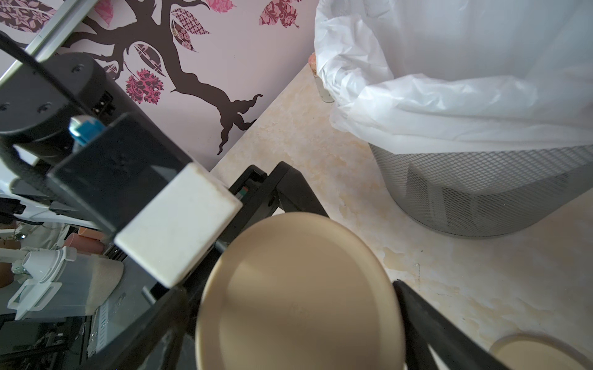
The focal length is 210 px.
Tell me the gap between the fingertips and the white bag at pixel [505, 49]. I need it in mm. Roughly 330 mm.
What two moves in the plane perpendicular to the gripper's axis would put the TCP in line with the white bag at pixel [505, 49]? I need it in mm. It's 238 mm to the right and 104 mm up in the gripper's frame.
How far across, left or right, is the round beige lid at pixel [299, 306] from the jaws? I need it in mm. Probably 4 mm to the right.
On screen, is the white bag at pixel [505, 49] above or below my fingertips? The white bag at pixel [505, 49] appears above the fingertips in the photo.
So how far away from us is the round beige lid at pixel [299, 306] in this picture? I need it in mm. Maybe 82 mm.
